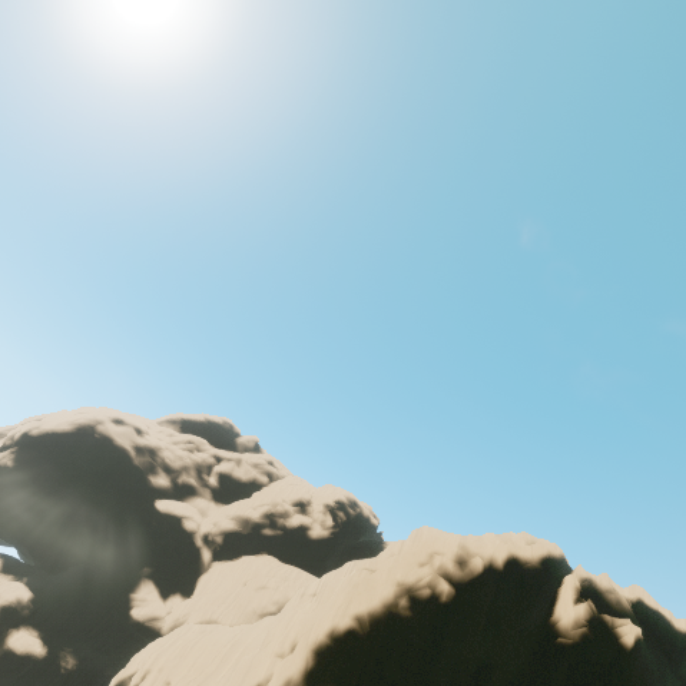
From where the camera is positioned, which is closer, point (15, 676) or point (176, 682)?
point (176, 682)

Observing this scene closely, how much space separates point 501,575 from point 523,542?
3851mm

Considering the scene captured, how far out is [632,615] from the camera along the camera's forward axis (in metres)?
24.6

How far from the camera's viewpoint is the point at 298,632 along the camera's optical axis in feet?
81.0

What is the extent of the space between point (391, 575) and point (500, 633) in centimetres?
622

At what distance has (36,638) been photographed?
72716 millimetres

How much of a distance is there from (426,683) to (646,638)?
1313cm

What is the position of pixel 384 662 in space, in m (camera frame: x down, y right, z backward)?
(15.43, 1.95, -21.91)

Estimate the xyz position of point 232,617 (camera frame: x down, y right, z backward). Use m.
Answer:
(48.07, -19.33, -78.27)

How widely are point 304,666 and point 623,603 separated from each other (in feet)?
56.3

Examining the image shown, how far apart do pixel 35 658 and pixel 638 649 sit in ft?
286

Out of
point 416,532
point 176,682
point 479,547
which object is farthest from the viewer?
point 176,682

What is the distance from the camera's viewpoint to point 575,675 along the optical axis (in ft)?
69.3

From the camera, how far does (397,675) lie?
21.9 m

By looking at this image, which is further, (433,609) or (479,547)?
(479,547)

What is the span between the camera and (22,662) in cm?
6974

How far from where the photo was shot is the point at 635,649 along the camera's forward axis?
2283 cm

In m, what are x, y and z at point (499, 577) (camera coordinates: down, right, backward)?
(12.58, 8.24, -24.56)

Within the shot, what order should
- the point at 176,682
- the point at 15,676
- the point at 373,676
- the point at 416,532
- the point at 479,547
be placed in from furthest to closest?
the point at 15,676 → the point at 176,682 → the point at 416,532 → the point at 479,547 → the point at 373,676

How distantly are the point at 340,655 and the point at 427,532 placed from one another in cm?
854

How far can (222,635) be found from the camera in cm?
4067

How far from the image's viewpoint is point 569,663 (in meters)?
21.4

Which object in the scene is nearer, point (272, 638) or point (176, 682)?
point (272, 638)
